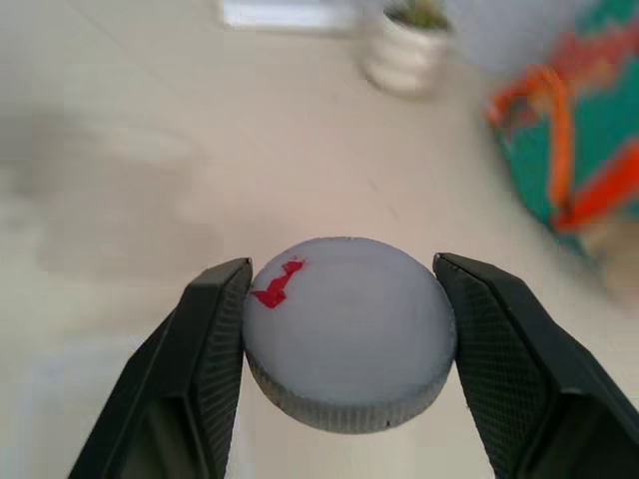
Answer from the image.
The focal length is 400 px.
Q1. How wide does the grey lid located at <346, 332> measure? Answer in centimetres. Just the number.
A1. 4.6

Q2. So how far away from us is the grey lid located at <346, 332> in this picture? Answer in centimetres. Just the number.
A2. 8.2

